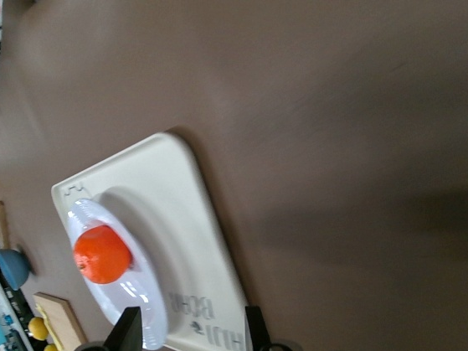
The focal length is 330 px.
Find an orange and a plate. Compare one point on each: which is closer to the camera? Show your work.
Orange: at (103, 257), depth ≈ 40.4 cm
Plate: at (136, 288), depth ≈ 47.4 cm
Depths: 40.4 < 47.4
Closer: orange
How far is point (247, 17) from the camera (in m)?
0.206
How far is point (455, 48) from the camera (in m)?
0.143
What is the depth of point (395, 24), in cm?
15.5
